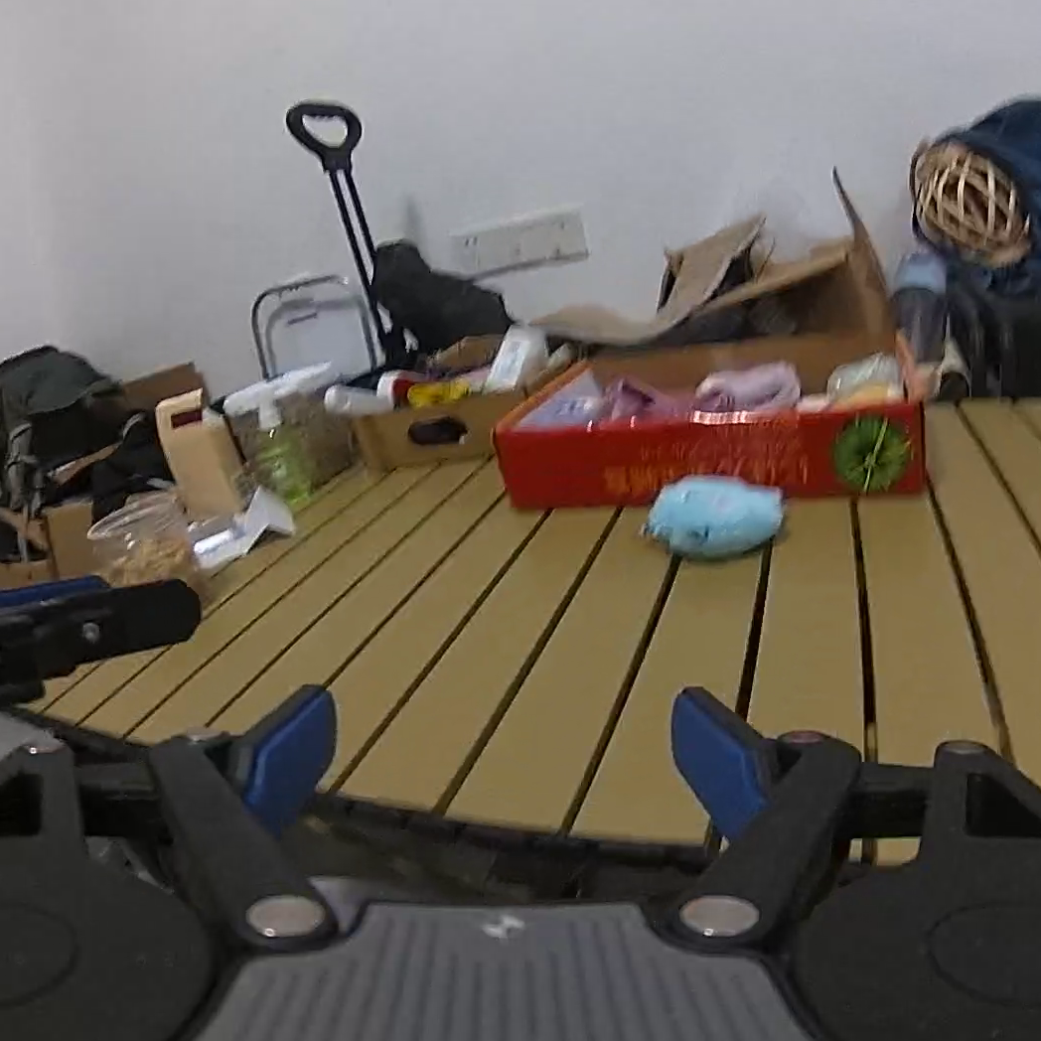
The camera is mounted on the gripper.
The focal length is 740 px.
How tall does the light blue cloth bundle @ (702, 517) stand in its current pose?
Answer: 0.04 m.
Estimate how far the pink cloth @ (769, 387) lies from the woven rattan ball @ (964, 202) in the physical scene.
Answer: 0.57 m.
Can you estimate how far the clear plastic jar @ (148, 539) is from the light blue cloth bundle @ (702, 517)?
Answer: 0.43 m.
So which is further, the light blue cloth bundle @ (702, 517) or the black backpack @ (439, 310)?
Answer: The black backpack.
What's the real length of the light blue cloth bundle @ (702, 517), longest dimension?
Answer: 0.08 m.
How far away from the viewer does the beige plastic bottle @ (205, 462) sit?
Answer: 0.78 m.
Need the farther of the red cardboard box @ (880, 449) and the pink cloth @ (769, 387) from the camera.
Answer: The pink cloth.
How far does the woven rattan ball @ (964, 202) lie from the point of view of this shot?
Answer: 0.84 m.
